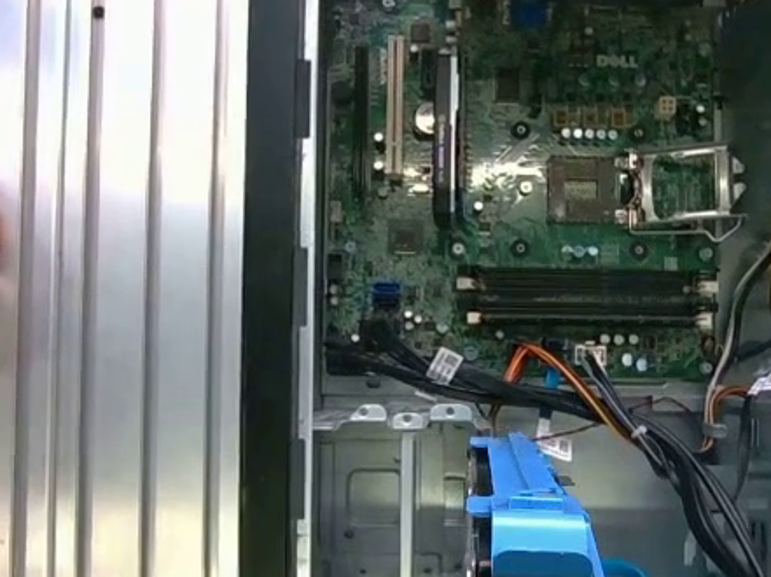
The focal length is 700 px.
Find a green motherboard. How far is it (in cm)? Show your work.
Position in the image: (486, 119)
Edges: (514, 340), (530, 3)
Size in the image = √((530 − 514)² + (340 − 3)²) = 337 px
Real size ≈ 21.1 cm
Depth = focal length × real size ÷ size in the image = 700 × 21.1 ÷ 337 = 43.8 cm
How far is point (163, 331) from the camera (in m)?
0.440
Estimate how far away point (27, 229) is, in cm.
43.9
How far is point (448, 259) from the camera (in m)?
0.432
